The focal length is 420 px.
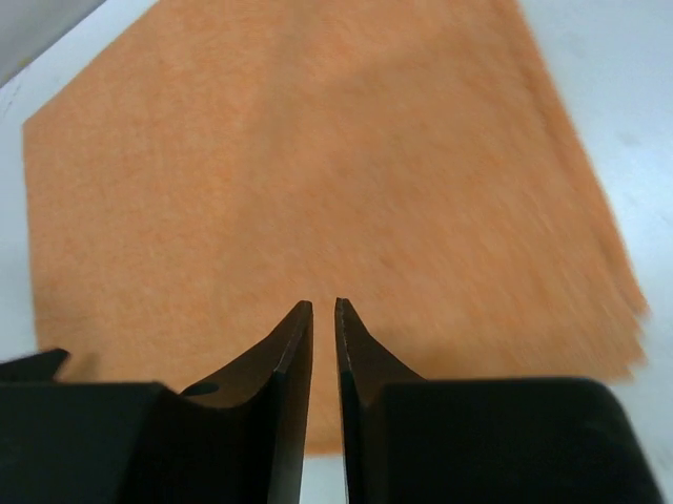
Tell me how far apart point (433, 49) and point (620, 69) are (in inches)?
3.58

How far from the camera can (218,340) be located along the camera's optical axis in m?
0.279

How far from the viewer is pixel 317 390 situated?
0.252 meters

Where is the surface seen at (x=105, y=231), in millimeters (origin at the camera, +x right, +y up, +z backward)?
(-205, 21, -363)

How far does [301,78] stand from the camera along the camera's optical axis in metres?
0.275

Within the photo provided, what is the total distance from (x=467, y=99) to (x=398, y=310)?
0.376ft

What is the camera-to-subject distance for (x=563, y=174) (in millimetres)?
183

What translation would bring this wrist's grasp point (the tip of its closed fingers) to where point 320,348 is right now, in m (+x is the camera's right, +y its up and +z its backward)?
(-0.006, -0.035, -0.095)

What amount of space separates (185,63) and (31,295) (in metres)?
0.291

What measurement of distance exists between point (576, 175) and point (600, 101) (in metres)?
0.047

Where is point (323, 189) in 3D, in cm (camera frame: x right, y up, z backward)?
(-0.9, 4.0, -25.4)

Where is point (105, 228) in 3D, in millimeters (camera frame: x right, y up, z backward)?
(-205, 24, -363)

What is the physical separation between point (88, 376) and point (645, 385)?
0.377 metres

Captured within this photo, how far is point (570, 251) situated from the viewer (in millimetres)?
178

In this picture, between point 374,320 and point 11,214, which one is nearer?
point 374,320

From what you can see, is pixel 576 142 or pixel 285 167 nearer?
pixel 576 142

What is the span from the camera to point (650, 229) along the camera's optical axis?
18.2 cm

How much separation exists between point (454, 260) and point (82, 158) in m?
0.361

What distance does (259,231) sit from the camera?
0.284 m

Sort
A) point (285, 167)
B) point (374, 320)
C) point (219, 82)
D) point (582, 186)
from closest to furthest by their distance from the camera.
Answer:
point (582, 186), point (374, 320), point (285, 167), point (219, 82)

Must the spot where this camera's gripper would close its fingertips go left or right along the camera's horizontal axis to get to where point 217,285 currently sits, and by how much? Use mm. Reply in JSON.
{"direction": "left", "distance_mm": 81}

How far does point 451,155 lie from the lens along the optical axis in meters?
0.214

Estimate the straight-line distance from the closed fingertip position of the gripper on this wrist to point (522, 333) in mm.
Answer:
93

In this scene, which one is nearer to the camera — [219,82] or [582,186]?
[582,186]

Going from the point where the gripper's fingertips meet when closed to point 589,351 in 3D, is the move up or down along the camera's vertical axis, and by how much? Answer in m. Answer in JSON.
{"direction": "down", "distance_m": 0.025}

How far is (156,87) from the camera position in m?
0.349

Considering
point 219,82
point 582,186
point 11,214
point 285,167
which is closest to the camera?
point 582,186
